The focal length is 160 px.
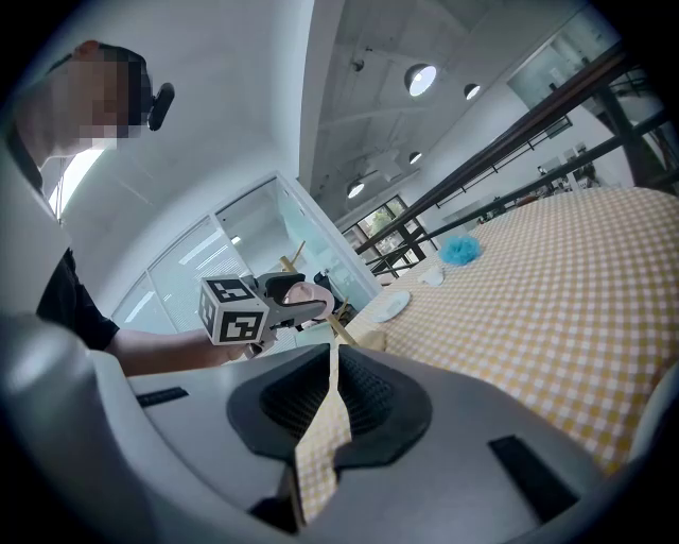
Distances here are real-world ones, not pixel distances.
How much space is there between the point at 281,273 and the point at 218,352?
0.617ft

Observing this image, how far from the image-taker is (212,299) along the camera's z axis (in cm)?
16.1

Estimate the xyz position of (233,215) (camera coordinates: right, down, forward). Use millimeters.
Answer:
(-1319, -677, 1812)

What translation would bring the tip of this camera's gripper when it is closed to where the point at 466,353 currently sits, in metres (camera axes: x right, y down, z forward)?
(0.214, 0.083, 0.089)

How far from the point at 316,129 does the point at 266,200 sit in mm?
1154

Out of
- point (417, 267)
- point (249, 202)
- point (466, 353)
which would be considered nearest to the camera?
point (466, 353)

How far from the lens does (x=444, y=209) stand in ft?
20.31

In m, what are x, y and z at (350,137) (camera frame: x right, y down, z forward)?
(0.378, -3.399, 3.510)

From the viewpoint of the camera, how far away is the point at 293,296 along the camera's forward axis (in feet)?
1.00

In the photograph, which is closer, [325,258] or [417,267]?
[417,267]

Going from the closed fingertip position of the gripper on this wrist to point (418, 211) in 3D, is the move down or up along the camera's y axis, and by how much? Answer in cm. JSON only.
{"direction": "up", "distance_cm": 41.7}

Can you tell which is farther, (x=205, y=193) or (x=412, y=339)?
(x=205, y=193)

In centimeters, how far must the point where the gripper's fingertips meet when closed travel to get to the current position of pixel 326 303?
18.8

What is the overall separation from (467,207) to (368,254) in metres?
4.55

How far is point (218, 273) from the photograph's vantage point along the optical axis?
152.1 centimetres

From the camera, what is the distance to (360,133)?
11.549ft

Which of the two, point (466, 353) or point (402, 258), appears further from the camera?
point (402, 258)

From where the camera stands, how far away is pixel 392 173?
408.9 centimetres

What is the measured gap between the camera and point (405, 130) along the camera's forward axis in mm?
4123

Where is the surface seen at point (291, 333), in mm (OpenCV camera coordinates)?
(-463, 674, 1552)

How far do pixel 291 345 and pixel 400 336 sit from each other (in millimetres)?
1476

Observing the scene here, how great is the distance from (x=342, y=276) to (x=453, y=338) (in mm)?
1990

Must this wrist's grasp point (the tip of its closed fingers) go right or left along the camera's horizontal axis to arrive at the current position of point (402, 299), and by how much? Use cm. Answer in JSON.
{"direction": "right", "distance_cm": 22.9}

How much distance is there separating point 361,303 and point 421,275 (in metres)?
1.79

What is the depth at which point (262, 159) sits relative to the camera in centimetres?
178.0

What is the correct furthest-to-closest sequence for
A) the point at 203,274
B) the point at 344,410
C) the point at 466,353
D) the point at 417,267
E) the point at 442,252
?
the point at 203,274, the point at 417,267, the point at 442,252, the point at 344,410, the point at 466,353

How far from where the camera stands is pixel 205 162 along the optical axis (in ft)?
5.20
